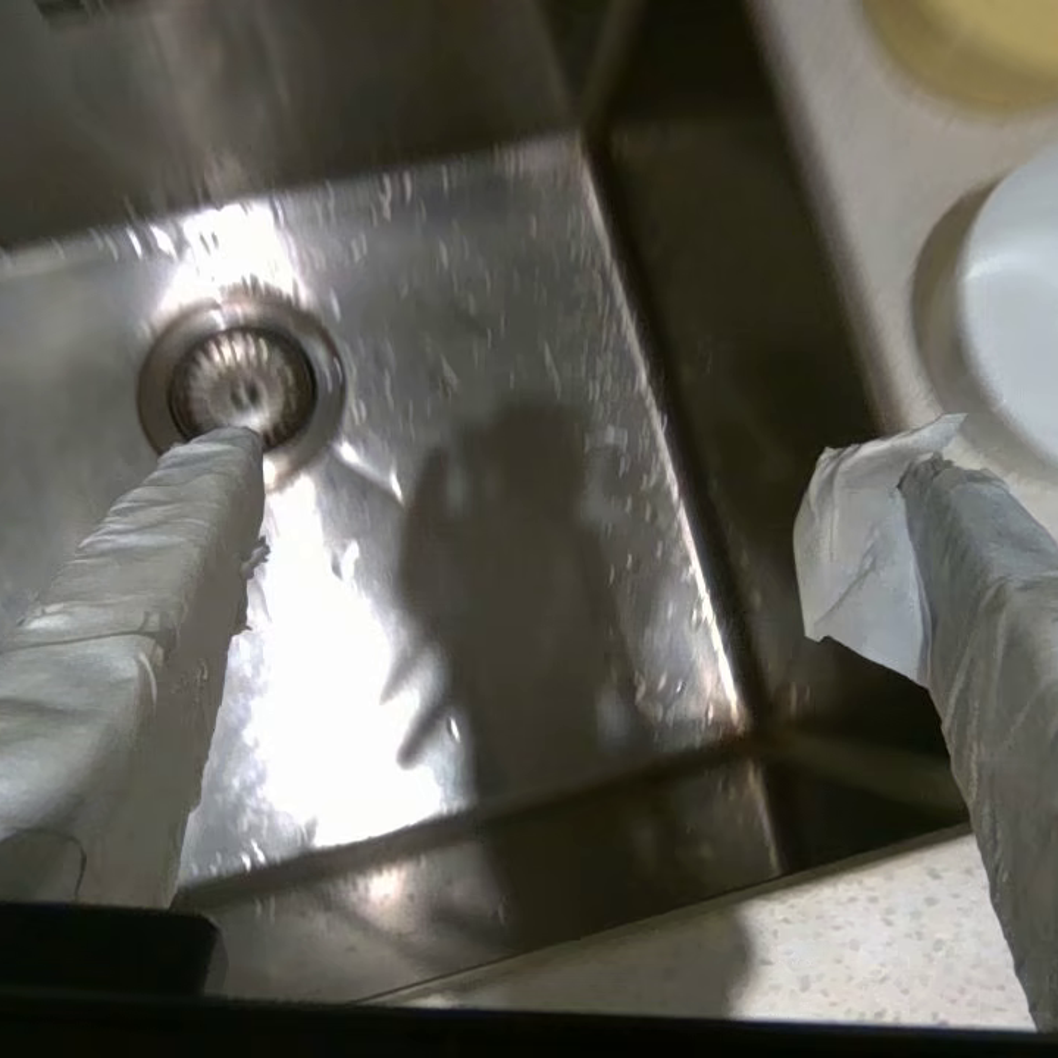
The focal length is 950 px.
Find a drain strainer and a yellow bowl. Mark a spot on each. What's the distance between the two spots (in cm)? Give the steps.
Drain strainer: pixel (241, 369), depth ≈ 55.8 cm
Yellow bowl: pixel (1005, 53), depth ≈ 33.3 cm
Difference across the image ≈ 33.8 cm
Depth difference = 55.8 − 33.3 = 22.5 cm
Straight-line distance = √(difference across the image² + depth difference²) = √(33.8² + 22.5²) = 40.6 cm
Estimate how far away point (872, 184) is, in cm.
35.8
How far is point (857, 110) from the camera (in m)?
0.363
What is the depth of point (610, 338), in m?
0.565
